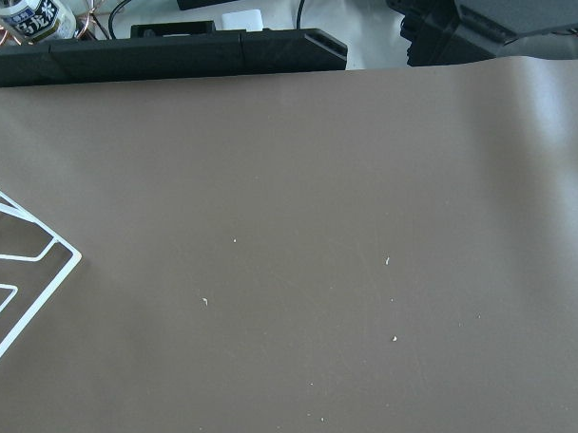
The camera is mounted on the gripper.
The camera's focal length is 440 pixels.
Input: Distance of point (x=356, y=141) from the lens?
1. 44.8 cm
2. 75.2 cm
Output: 1
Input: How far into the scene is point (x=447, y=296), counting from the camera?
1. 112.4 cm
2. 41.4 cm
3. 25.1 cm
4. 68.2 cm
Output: 2
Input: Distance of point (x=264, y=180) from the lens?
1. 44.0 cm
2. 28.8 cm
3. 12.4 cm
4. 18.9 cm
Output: 1
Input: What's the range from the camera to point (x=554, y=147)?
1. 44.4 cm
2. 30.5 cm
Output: 1
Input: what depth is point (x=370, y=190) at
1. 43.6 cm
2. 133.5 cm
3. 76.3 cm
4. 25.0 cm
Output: 1
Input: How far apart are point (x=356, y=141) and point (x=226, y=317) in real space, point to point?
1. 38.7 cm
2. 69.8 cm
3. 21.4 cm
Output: 3
